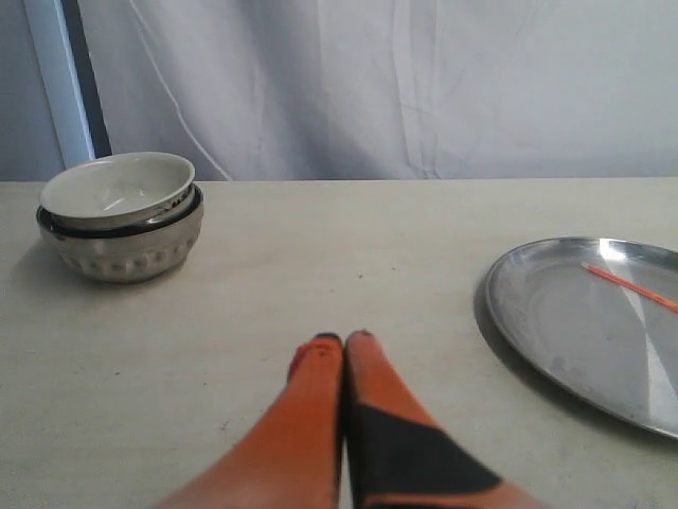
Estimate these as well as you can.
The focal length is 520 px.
### Depth to the spot at column 390, row 170, please. I need it in centimetres. Answer in a sentence.
The spot at column 390, row 170 sits 75.3 centimetres from the camera.

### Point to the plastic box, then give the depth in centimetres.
I'd need a view that shows the plastic box, and this one doesn't.

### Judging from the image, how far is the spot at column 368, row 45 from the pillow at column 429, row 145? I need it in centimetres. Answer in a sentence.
I can't see the pillow here.

### For this image, determine the depth of the spot at column 648, row 383. I need it in centimetres. Answer in a sentence.
Along the camera's viewing axis, the spot at column 648, row 383 is 37.6 centimetres out.

